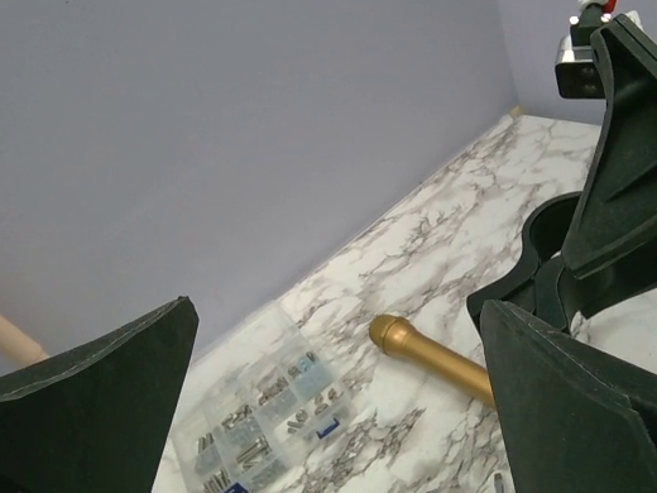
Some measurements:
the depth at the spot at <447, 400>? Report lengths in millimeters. 525
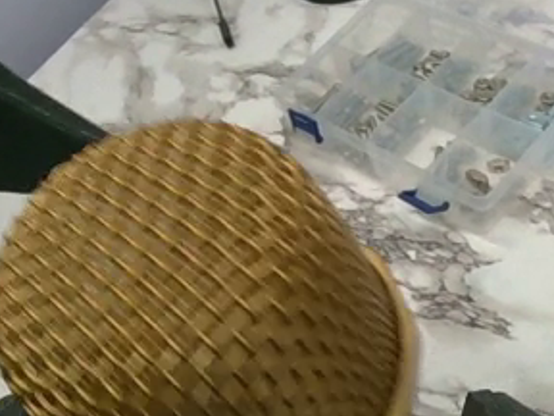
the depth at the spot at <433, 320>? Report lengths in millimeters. 476
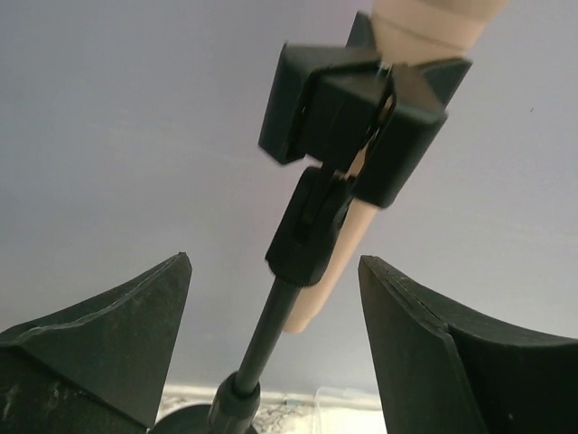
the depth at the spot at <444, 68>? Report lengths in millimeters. 105
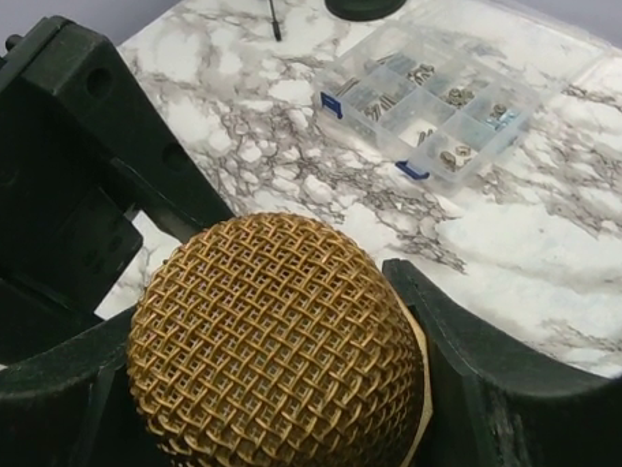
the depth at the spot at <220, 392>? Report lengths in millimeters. 74
